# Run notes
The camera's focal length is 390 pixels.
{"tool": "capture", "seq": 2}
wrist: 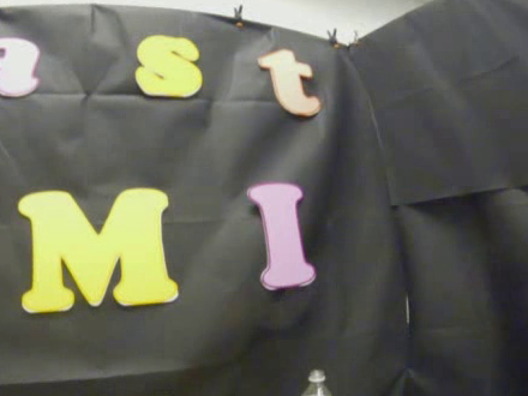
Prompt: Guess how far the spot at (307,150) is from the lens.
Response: Estimated at 112.8 cm.

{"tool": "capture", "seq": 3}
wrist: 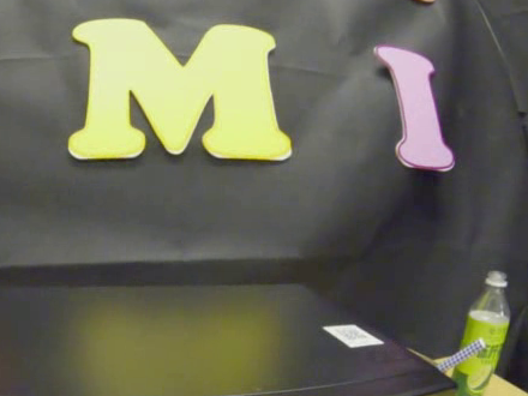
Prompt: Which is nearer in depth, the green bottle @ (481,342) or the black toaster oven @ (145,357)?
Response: Pretty sure it's the black toaster oven.

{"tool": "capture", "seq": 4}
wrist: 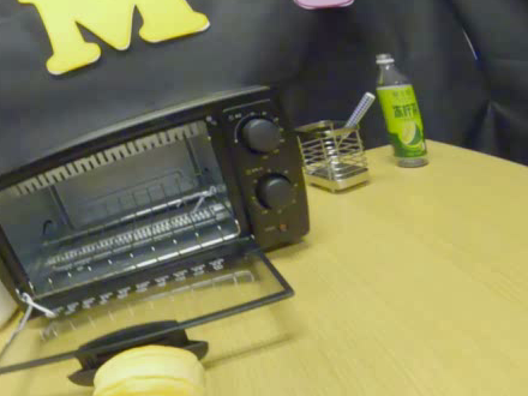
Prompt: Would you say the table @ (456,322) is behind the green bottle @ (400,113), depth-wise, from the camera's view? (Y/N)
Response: N.

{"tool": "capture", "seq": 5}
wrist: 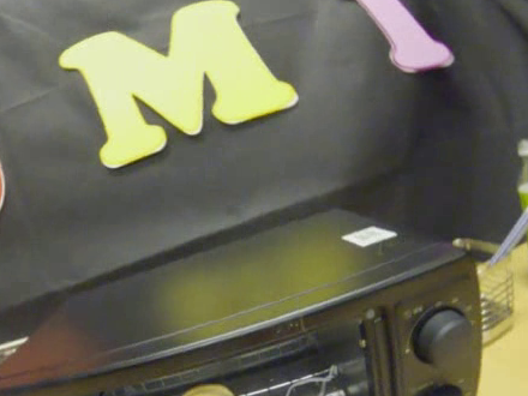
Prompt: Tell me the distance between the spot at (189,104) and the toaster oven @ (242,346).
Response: It's about 51.4 cm.

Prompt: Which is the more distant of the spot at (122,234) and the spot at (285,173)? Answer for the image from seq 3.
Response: The spot at (285,173), it's more distant.

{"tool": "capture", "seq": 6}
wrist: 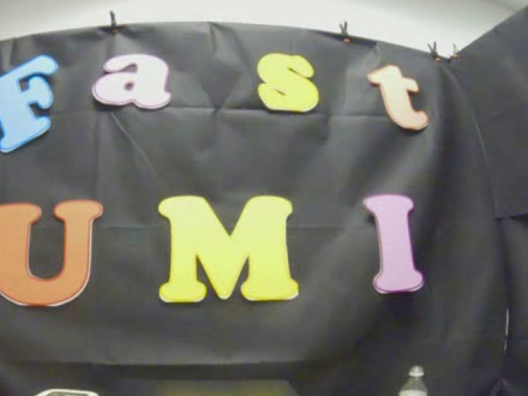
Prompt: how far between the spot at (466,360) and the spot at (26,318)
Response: roughly 122.2 cm

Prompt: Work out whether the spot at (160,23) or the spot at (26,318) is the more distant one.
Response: It's the spot at (160,23).

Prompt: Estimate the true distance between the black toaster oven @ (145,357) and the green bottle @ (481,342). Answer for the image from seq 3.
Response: It comes to 35.8 cm.

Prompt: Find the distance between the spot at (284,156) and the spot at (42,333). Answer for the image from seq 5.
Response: Roughly 44.7 cm in a straight line.

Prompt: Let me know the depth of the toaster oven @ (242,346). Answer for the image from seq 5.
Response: Around 17.3 cm.

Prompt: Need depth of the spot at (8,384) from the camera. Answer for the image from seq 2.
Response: Around 55.0 cm.

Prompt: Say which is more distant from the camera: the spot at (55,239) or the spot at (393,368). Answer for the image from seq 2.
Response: The more distant is the spot at (393,368).

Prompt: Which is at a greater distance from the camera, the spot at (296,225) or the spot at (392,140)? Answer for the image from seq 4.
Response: The spot at (392,140), by depth.

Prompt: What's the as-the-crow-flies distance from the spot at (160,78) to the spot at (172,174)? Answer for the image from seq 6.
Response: 37.7 cm or so.

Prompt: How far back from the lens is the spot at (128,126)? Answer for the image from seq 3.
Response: 53.4 cm from the camera.

